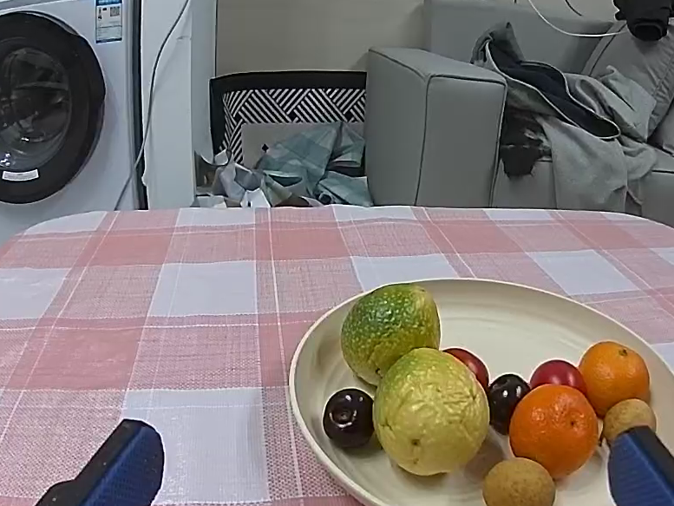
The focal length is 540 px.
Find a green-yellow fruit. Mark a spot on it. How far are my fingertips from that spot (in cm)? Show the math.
Where the fingertips would meet: pixel (383, 409), depth: about 13.1 cm
Green-yellow fruit: pixel (429, 402), depth: about 19.5 cm
Ahead = object depth - fingertip depth = 19.5 - 13.1 = 6.4 cm
Right of the fingertips: about 1.7 cm
Down from the fingertips: about 1.4 cm
Total distance = sqrt(ahead^2 + right^2 + down^2) = sqrt(6.4^2 + 1.7^2 + 1.4^2) = 6.8 cm
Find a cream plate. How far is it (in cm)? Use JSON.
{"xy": [511, 327], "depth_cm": 32.2}
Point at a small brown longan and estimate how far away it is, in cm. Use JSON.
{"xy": [520, 492], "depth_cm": 18.2}
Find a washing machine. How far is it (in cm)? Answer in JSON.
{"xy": [34, 34], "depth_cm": 95.2}
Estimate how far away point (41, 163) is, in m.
1.084
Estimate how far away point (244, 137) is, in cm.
170.9
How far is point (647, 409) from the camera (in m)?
0.225
